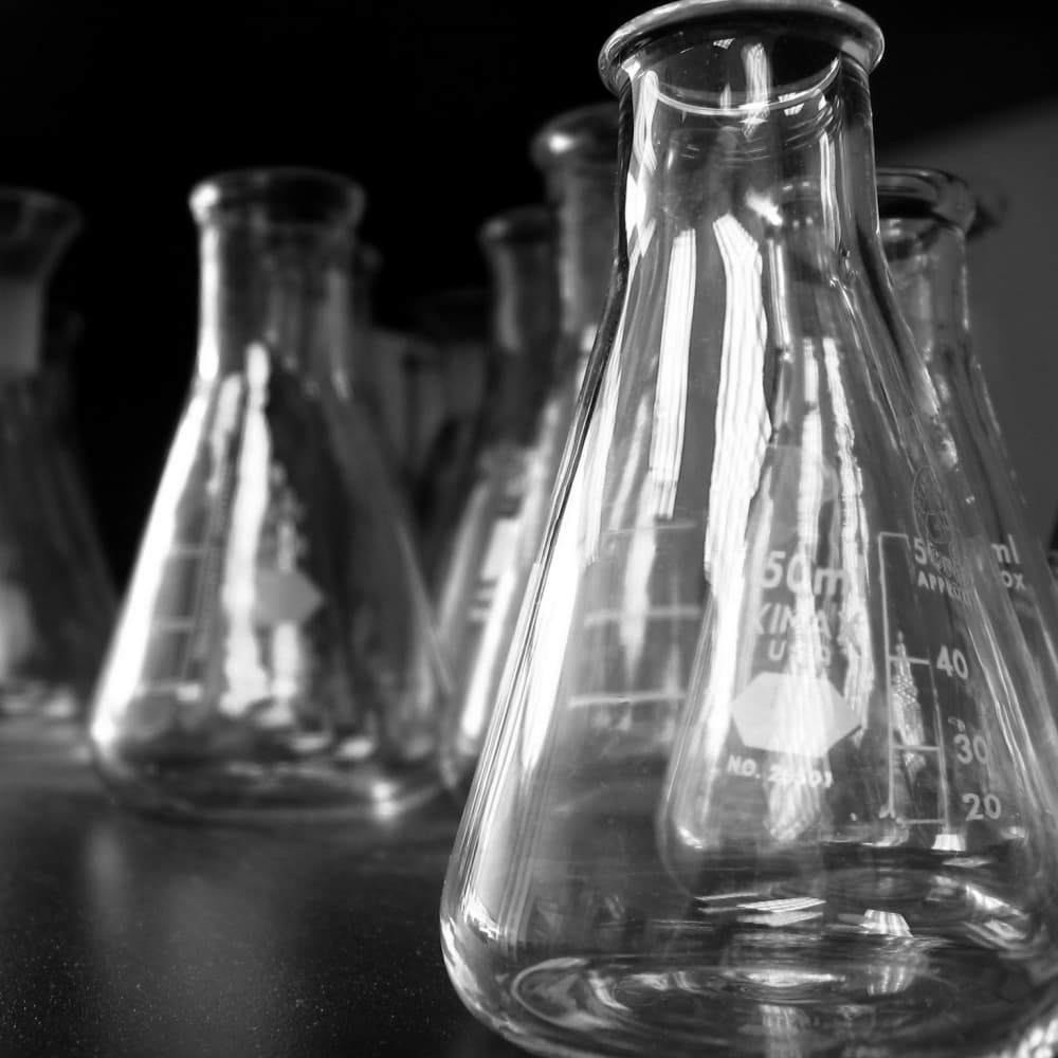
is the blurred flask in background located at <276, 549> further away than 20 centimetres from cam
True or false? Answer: true
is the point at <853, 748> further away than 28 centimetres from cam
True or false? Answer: false
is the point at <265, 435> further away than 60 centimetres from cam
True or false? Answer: false
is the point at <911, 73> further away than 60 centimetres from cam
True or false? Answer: false
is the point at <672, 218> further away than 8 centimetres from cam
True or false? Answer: true
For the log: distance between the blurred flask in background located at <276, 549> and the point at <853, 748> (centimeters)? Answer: ~10.8 centimetres
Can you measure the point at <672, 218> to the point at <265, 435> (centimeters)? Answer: ~9.8 centimetres
